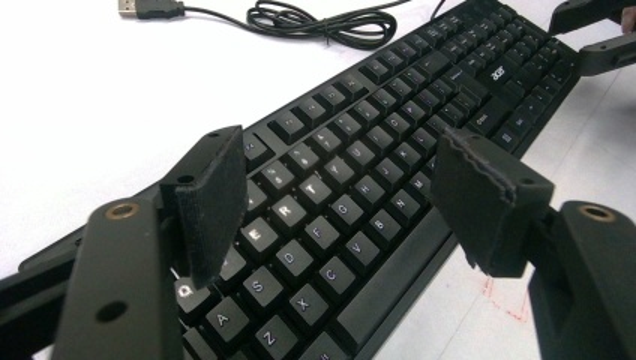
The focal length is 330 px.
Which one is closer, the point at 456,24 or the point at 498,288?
the point at 498,288

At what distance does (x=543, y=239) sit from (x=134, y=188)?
0.179 m

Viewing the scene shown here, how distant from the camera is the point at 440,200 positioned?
106mm

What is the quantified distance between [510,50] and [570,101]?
75mm

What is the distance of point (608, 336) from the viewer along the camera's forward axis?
0.163 ft

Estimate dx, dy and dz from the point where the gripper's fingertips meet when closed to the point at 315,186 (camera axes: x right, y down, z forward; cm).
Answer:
(-0.6, 0.8, 6.3)

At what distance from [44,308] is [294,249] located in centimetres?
9.9

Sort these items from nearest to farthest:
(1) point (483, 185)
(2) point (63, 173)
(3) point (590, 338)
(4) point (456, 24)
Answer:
(3) point (590, 338) → (1) point (483, 185) → (2) point (63, 173) → (4) point (456, 24)

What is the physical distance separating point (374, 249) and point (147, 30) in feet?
0.737

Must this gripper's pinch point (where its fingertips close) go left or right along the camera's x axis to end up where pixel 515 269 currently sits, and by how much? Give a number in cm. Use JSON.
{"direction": "right", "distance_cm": 4.6}

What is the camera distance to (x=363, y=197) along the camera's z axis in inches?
6.84

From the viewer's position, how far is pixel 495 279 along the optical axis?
186 mm

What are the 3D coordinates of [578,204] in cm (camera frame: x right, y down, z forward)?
(5.9, 0.6, 7.4)

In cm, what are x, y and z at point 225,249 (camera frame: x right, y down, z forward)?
(-2.7, 2.1, 9.6)

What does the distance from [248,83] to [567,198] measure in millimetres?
243

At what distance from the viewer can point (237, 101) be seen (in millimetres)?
220

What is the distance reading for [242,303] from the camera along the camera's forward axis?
138 millimetres

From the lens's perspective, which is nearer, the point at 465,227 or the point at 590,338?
the point at 590,338

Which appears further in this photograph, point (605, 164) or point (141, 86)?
point (605, 164)

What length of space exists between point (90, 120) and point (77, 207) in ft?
0.188

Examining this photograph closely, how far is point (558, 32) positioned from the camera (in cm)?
25.4

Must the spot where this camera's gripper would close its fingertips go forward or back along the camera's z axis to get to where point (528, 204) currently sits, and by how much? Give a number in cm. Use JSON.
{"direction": "back", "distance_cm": 3.2}

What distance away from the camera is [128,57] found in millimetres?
221

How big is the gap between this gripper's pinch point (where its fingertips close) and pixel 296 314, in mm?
71

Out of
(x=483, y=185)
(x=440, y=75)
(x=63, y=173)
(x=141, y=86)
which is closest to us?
(x=483, y=185)

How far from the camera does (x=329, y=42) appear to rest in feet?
0.896

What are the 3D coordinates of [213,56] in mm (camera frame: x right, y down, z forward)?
(-77, -91, 238)
